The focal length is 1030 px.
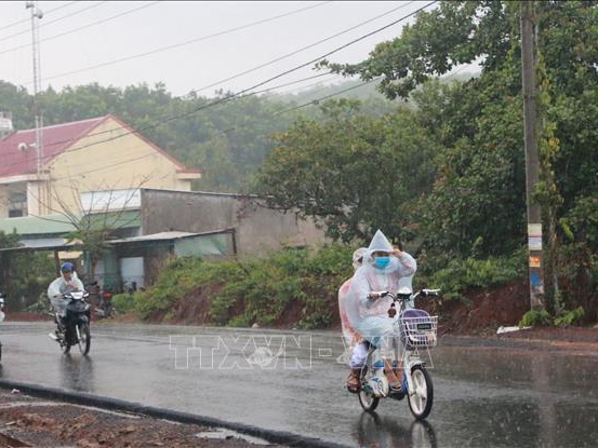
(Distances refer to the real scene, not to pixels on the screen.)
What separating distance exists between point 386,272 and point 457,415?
163 centimetres

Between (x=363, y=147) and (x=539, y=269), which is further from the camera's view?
(x=363, y=147)

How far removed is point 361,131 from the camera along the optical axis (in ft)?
108

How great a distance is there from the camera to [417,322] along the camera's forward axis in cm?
944

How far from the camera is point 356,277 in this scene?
33.1 ft

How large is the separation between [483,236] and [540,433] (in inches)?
563

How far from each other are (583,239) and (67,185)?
4873 centimetres

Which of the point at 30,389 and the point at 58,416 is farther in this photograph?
the point at 30,389

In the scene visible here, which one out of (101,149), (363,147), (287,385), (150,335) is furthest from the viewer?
(101,149)

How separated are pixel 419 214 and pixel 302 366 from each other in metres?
11.7

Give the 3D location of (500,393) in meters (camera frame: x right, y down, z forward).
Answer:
(2.28, 1.93, 11.70)

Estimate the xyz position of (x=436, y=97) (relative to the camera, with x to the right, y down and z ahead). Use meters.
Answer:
(4.45, -4.10, 33.42)

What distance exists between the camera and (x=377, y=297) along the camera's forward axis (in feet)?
32.2

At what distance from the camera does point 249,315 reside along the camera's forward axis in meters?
29.9

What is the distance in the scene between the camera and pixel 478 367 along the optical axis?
14430mm

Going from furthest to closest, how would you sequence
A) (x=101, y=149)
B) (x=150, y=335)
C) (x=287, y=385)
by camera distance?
(x=101, y=149)
(x=150, y=335)
(x=287, y=385)

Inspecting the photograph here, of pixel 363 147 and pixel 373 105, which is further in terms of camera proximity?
pixel 373 105

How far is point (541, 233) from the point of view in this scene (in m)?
19.7

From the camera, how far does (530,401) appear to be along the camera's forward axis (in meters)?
11.0

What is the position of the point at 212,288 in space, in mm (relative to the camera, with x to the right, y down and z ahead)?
(-2841, 2131, 33915)

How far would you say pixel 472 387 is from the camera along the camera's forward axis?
12.4 meters

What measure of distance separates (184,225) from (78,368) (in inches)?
1252

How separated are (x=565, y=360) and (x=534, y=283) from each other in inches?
199
